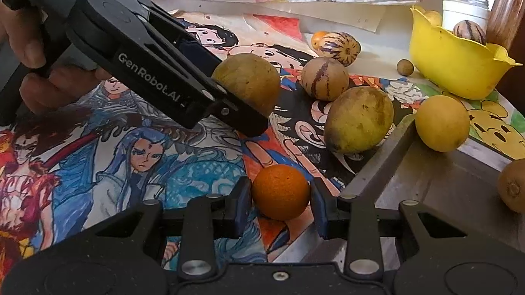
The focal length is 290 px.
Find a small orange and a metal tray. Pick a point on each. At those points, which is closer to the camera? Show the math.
Small orange: pixel (280, 191), depth: about 13.6 cm
Metal tray: pixel (450, 189), depth: about 21.6 cm
Comparison: 13.6 < 21.6
Closer to the camera: small orange
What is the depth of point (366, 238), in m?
0.068
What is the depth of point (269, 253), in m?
0.144
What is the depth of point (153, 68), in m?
0.115
